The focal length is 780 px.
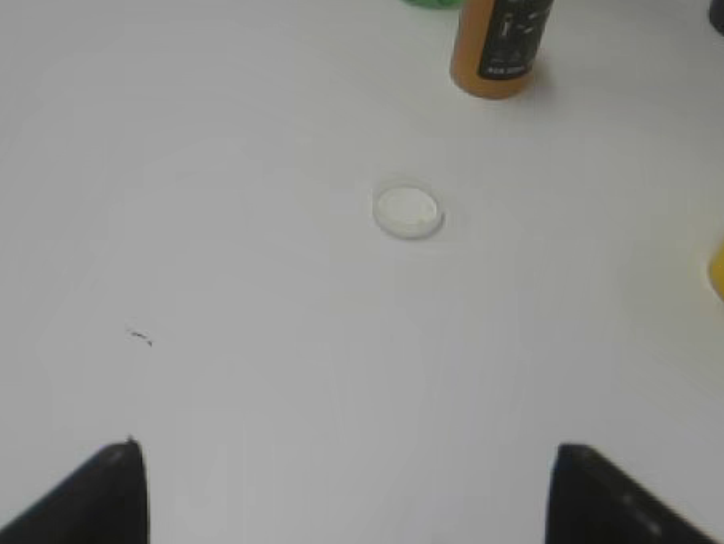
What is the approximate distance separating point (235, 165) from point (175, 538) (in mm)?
217

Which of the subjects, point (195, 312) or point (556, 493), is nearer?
point (556, 493)

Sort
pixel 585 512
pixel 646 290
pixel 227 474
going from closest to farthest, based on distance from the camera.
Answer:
pixel 585 512 → pixel 227 474 → pixel 646 290

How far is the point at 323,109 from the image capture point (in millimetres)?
489

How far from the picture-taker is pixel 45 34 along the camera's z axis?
50.2 cm

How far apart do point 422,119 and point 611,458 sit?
0.24 metres

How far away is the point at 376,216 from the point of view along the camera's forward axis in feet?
1.44

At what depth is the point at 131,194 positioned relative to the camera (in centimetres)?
42.9

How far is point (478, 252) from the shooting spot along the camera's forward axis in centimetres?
42.9

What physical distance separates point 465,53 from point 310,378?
0.24 meters

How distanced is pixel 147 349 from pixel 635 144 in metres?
0.32

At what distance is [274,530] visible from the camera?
324mm

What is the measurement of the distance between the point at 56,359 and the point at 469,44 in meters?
0.30

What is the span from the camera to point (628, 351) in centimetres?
39.5

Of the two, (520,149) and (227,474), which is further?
(520,149)

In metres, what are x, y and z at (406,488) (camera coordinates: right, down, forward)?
(0.019, 0.095, 0.341)

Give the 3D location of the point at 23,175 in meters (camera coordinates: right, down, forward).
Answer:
(-0.186, -0.053, 0.427)

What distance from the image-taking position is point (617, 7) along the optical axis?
58.3 cm

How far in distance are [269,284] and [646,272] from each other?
0.661 feet

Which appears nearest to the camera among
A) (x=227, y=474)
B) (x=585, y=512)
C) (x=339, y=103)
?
(x=585, y=512)

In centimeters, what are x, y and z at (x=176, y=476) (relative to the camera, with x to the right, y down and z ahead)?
(-8.0, 8.8, 33.4)

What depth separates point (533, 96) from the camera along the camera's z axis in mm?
513
